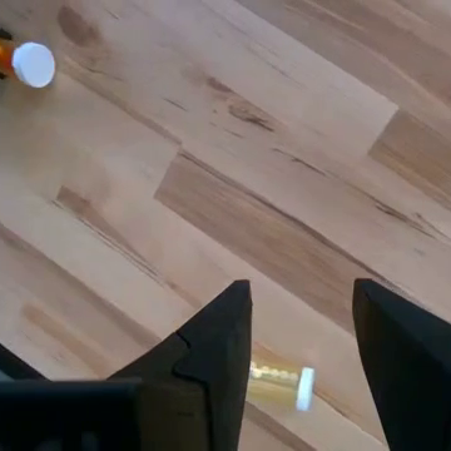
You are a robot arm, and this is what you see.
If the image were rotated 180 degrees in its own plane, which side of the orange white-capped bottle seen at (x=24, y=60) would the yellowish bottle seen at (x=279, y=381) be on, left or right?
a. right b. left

b

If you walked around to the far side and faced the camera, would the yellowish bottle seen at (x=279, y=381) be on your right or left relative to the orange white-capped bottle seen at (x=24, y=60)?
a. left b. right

a

